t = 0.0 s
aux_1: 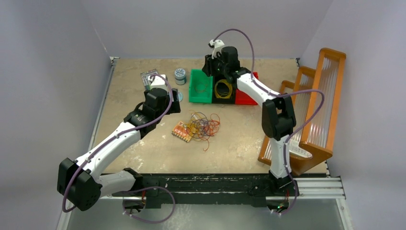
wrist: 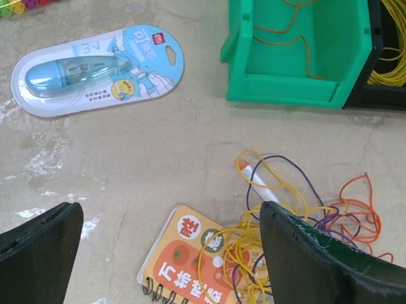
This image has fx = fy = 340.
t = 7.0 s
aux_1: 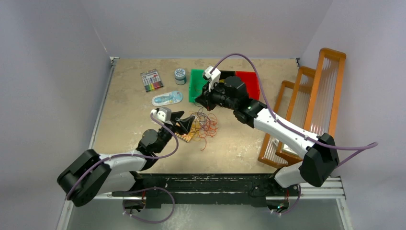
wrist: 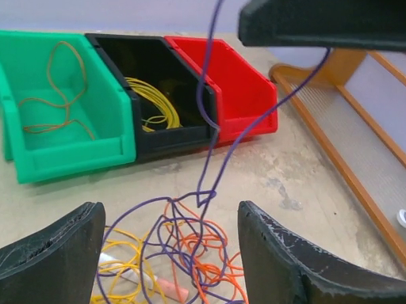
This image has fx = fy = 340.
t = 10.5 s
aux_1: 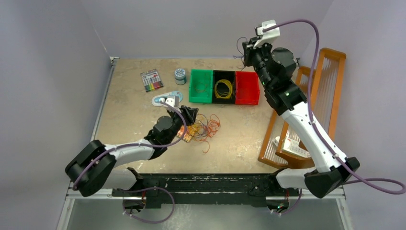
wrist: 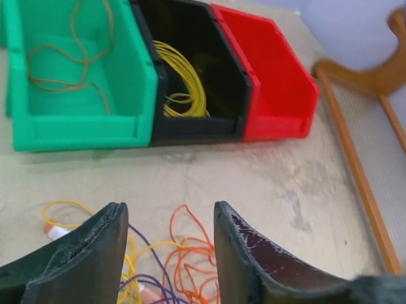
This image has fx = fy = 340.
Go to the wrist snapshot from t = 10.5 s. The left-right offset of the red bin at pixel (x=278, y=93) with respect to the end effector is 139 millimeters to the right.
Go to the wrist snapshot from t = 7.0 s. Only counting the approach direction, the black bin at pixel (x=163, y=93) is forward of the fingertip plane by 328 millimeters.
